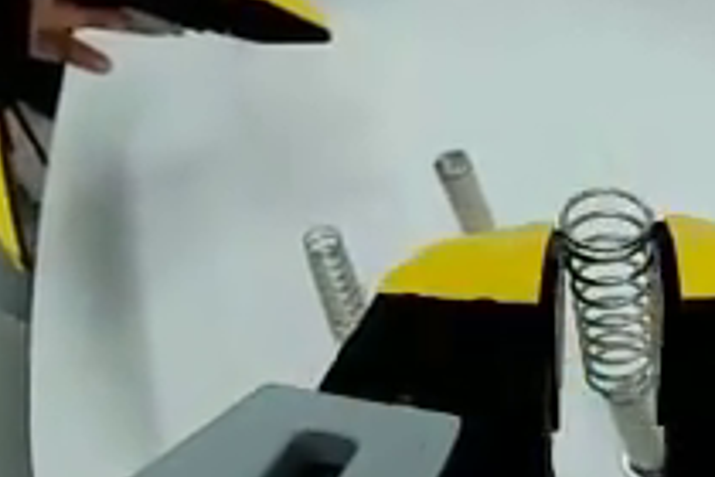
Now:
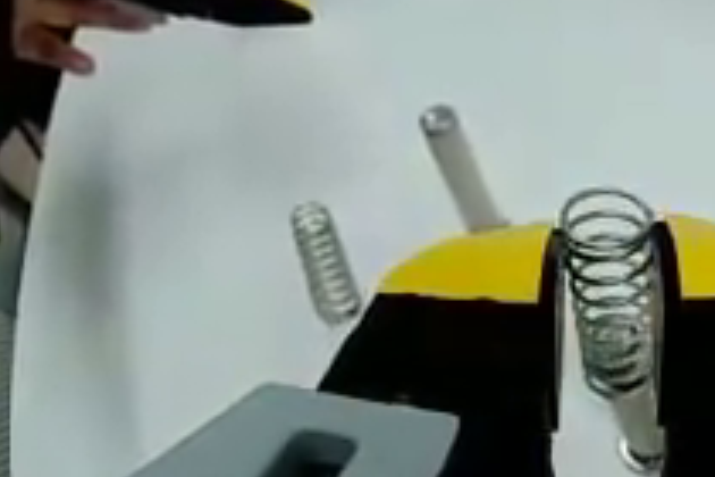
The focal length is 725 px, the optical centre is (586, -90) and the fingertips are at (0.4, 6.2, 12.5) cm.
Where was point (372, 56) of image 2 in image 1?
[380, 68]
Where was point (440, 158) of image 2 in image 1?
[452, 194]
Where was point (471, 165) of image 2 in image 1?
[479, 200]
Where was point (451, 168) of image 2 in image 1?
[467, 205]
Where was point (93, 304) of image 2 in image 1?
[107, 307]
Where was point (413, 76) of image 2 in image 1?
[420, 93]
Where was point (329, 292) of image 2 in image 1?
[343, 310]
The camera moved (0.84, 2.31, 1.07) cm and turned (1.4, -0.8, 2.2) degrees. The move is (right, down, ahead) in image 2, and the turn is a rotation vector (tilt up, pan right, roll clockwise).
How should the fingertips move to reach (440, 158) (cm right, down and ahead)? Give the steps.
Match in image 1: (452, 194)
Lens distortion: too large to triangulate
Depth ≈ 20.5 cm
Right of the camera ≈ -4.4 cm
Down from the camera ≈ 7.4 cm
Offset = (right, down, depth) - fingertips = (-4.4, 7.4, 20.5) - (0.4, 6.2, 12.5) = (-4.8, 1.2, 8.0) cm
Between the fingers? no
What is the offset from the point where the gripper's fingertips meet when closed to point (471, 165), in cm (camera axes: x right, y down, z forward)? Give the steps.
Match in image 1: (479, 200)
Lens distortion: too large to triangulate
Depth ≈ 21.1 cm
Right of the camera ≈ -3.5 cm
Down from the camera ≈ 7.8 cm
Offset = (right, down, depth) - fingertips = (-3.5, 7.8, 21.1) - (0.4, 6.2, 12.5) = (-3.9, 1.6, 8.6) cm
Between the fingers? no
